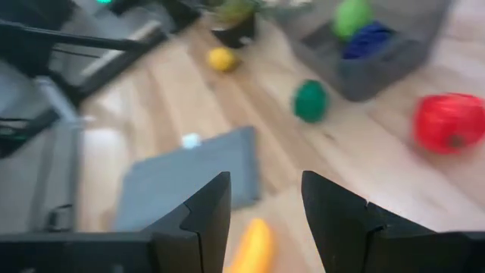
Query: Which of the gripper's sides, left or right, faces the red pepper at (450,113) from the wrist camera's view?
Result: Right.
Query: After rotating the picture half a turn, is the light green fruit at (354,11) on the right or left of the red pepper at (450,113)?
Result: Right.
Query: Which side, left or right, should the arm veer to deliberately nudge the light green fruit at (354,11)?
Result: Right.
